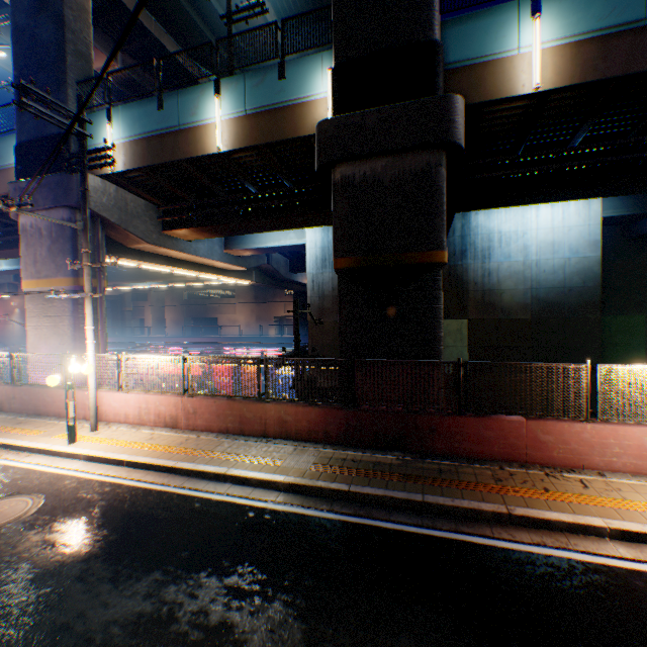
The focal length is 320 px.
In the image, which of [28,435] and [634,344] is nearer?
[28,435]

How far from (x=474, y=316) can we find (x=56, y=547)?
17989mm

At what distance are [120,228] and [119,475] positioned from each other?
1138 centimetres

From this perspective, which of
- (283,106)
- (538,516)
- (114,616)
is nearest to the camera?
(114,616)

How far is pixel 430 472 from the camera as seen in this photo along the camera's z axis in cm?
686

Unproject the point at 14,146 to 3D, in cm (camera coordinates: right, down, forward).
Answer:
(-1402, -806, 1469)

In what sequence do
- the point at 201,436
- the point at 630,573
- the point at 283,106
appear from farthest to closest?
the point at 283,106 > the point at 201,436 > the point at 630,573

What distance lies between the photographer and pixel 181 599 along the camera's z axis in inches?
163

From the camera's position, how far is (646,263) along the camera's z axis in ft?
56.0

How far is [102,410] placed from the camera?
34.8ft

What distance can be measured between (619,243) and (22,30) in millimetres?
29646

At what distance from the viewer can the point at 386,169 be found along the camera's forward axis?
9.30 m

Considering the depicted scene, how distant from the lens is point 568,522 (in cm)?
520

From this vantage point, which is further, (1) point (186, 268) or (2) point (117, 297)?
(2) point (117, 297)

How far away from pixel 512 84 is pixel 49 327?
18.6 meters

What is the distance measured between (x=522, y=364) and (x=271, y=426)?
633cm

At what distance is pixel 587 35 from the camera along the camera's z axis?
8.44m

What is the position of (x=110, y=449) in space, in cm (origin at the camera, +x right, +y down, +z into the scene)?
(-556, 329, 845)

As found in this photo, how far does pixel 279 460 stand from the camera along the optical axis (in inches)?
298

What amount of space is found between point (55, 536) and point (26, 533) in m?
0.57

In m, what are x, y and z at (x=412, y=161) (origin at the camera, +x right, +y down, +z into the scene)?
(2.51, -4.55, 9.08)

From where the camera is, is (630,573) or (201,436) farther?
(201,436)

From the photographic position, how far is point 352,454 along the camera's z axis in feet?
25.7
